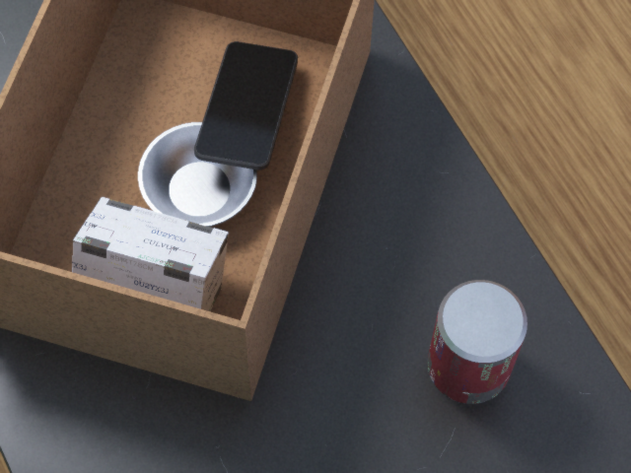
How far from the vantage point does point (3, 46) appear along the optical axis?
142.8 cm

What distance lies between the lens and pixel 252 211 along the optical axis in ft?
4.428

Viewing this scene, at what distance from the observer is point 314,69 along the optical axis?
1.417m

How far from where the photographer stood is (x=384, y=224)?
4.425 feet

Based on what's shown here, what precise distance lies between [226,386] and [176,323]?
0.124 meters

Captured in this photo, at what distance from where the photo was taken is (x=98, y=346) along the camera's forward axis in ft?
4.147

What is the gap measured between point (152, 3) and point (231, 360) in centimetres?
43.2

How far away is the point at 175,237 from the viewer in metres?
1.257

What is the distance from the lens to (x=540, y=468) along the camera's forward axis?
1.249 m

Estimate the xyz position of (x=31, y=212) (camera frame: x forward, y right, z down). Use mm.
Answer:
(1347, -264, -22)

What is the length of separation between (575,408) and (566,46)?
1.068 m

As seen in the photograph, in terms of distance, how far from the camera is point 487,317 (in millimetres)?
1190

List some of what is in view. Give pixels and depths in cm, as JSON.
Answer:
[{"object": "can", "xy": [476, 341], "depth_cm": 118.1}, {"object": "box", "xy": [152, 253], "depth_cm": 123.7}]

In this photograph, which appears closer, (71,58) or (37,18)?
(37,18)

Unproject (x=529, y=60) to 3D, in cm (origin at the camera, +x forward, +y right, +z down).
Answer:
(222.0, 32.9, -27.0)

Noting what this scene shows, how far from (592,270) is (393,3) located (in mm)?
531

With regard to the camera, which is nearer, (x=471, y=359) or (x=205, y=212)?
(x=471, y=359)

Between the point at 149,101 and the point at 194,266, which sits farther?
the point at 149,101
